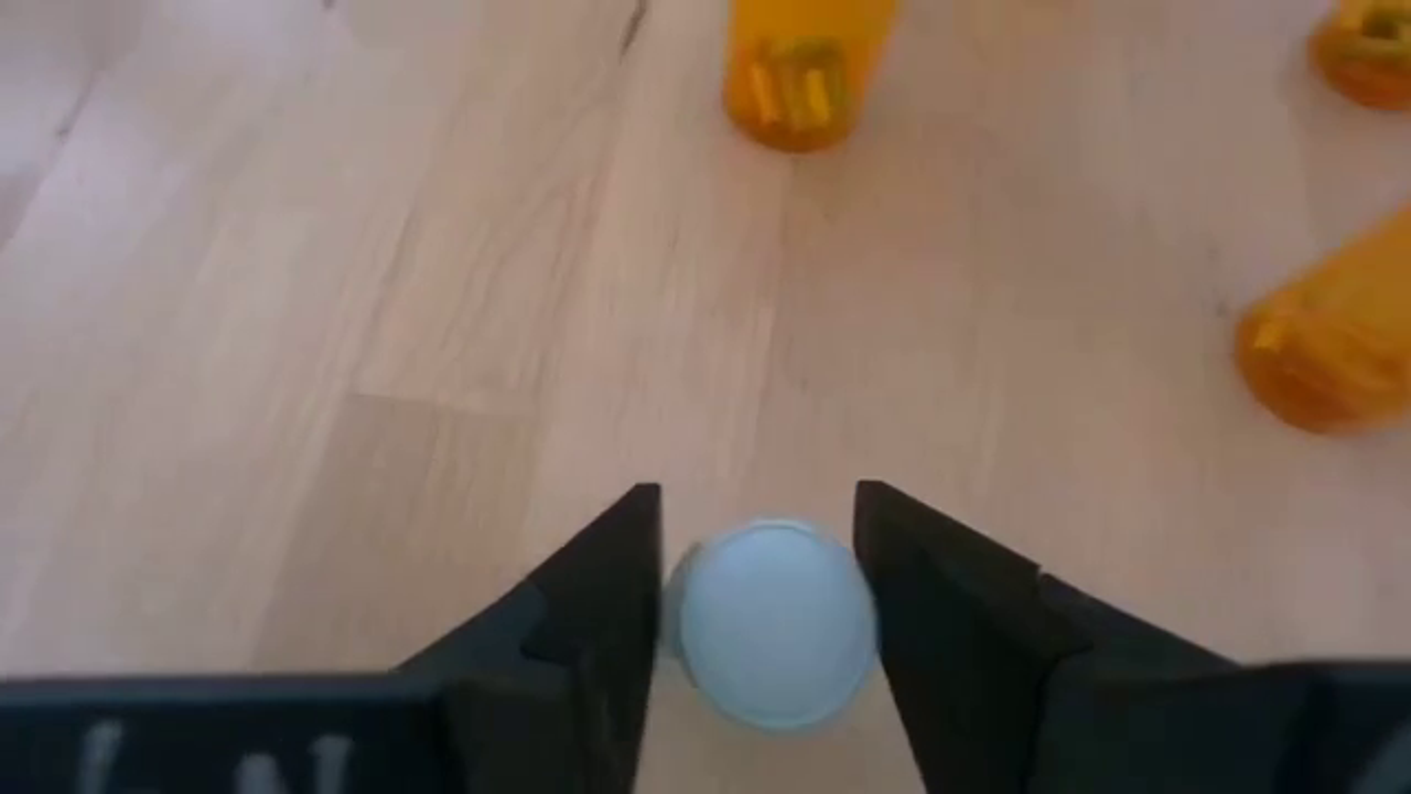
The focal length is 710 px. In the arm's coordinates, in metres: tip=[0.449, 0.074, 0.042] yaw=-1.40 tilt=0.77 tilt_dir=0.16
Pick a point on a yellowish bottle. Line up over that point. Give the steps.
Yellowish bottle: pixel (1359, 45)
Where the gripper would land: (775, 519)
Offset right in the picture ~ 0.183 m
Offset up in the picture ~ 0.155 m
Picture right, in the arm's axes = (cos(yaw), sin(yaw)) = (cos(-1.40), sin(-1.40)) = (0.170, -0.985)
Picture up, in the arm's axes = (-sin(yaw), cos(yaw)) = (0.985, 0.170)
Move = offset right * picture right + offset up * picture up = 0.183 * (0.170, -0.985) + 0.155 * (0.985, 0.170) = (0.184, -0.154) m
Target = tip + move = (0.449, 0.074) + (0.184, -0.154) = (0.633, -0.080) m
Length of the move = sqrt(0.184**2 + (-0.154)**2) = 0.240 m
Already lined up (within 0.02 m)? 0.240 >= 0.02, so no
